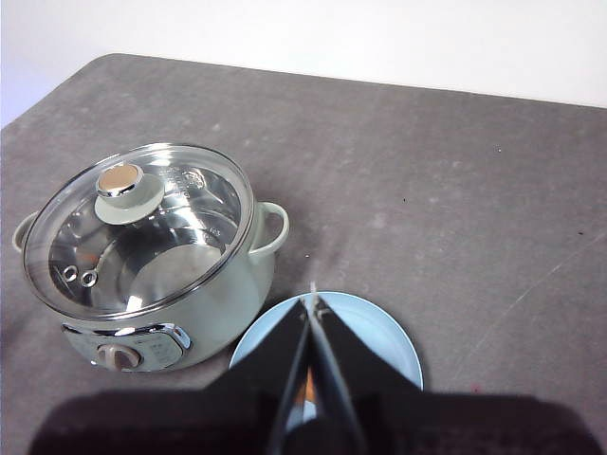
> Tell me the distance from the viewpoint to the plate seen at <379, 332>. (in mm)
It's 478 mm away.
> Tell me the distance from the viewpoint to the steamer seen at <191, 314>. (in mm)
It's 402 mm away.
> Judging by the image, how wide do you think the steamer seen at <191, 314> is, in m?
Around 0.23 m across.
